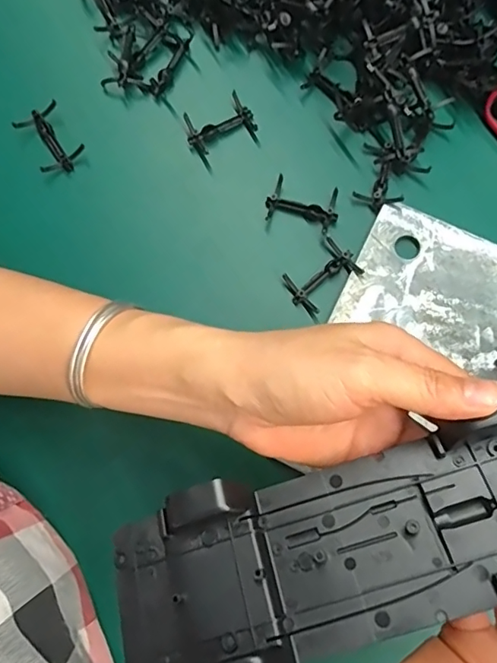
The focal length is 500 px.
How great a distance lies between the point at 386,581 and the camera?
19.8 cm

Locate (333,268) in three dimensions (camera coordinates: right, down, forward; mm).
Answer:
(58, -43, 343)

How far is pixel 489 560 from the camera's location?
19.2 cm

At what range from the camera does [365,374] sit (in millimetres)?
191

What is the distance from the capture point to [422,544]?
7.89 inches

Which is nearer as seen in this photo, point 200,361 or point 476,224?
point 200,361

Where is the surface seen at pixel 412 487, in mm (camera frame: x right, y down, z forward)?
(70, 66, 212)

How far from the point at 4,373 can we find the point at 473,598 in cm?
24.7

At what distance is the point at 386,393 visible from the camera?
19.3 centimetres

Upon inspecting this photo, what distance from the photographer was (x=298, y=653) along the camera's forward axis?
194mm

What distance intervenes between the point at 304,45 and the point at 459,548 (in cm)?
36.1

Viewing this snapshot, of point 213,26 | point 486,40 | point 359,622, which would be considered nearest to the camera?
point 359,622

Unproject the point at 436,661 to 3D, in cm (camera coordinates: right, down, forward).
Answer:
(7.8, 13.7, 20.6)

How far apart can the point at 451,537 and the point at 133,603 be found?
13.4 cm

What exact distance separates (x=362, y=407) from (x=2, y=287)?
0.199 meters

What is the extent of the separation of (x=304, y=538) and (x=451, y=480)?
67 mm

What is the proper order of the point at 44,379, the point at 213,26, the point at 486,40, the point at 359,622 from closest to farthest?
the point at 359,622 → the point at 44,379 → the point at 486,40 → the point at 213,26

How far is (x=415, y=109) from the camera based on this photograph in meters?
0.354

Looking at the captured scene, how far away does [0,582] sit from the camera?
8.42 inches

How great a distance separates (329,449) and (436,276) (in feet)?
0.554

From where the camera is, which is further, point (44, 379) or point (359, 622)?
point (44, 379)

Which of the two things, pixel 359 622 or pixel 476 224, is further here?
pixel 476 224

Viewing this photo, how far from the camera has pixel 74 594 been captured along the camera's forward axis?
10.26 inches
